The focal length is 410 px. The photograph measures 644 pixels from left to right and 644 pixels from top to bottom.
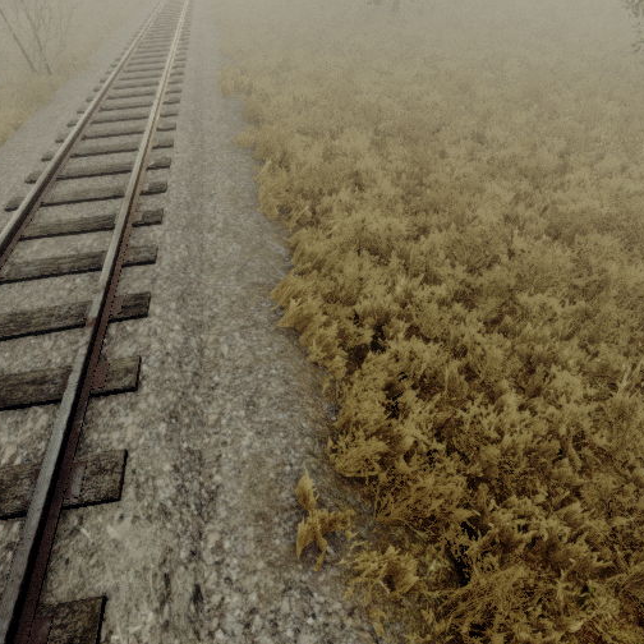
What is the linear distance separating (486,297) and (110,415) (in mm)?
4413

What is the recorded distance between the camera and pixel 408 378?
179 inches

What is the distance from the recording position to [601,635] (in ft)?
10.2

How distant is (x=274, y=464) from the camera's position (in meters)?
3.34

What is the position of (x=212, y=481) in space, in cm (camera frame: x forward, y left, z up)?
(323, 87, -125)

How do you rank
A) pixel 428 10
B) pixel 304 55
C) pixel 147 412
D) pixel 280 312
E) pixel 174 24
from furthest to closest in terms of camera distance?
pixel 428 10
pixel 174 24
pixel 304 55
pixel 280 312
pixel 147 412

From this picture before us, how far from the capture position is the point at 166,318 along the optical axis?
14.2 feet

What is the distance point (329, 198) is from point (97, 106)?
7.08m

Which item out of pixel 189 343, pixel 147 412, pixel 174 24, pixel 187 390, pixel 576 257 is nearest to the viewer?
pixel 147 412

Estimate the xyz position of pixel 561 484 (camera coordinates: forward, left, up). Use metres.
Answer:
(3.81, -2.08, -1.42)

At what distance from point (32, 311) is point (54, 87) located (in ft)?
43.2

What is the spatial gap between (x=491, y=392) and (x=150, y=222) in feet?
16.1

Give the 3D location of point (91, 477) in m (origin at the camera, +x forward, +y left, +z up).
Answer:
(3.01, 1.75, -1.17)

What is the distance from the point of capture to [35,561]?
8.46 ft

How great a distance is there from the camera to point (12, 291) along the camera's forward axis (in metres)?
4.64

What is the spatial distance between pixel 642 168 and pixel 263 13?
2188 cm

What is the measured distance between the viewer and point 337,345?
15.8ft

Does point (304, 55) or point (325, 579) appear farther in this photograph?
point (304, 55)

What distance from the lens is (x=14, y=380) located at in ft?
12.0

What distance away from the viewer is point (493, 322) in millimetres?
5296

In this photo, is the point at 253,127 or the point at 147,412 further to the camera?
the point at 253,127

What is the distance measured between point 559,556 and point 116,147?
8983 mm

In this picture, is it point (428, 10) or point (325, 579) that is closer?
point (325, 579)
